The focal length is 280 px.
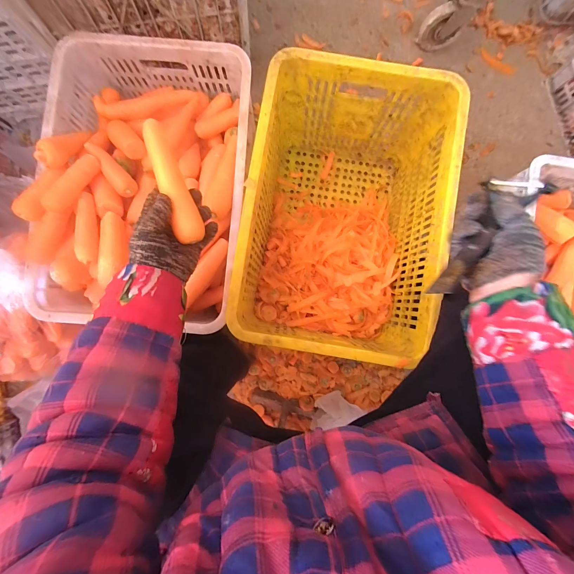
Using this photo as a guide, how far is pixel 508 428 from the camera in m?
0.259

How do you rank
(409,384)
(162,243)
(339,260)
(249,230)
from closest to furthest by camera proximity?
(162,243) → (409,384) → (249,230) → (339,260)

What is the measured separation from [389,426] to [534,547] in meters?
0.218

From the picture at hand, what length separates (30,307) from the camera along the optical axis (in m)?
0.469

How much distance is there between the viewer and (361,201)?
782 mm

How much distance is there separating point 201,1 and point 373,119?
0.425m

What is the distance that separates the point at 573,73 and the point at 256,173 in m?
0.929

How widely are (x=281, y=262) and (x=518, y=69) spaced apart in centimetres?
89.2

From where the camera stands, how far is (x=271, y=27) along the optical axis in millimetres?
815

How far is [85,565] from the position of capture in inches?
6.21

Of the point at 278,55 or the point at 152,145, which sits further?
the point at 278,55

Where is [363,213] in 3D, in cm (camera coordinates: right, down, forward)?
(21.4, -20.4, 77.0)

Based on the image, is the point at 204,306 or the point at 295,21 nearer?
the point at 204,306

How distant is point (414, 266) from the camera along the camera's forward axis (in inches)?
22.34

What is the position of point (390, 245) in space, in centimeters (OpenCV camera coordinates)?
(25.6, -10.3, 67.9)

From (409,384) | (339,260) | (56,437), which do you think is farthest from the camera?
(339,260)

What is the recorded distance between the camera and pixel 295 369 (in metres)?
0.746

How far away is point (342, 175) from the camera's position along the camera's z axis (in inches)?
30.96

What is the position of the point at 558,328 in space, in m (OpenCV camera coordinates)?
(0.242, 0.037, 0.246)

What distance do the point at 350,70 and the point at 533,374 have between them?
0.550 metres

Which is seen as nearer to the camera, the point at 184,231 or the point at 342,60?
the point at 184,231

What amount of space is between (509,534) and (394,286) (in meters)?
0.536

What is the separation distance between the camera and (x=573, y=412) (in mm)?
230
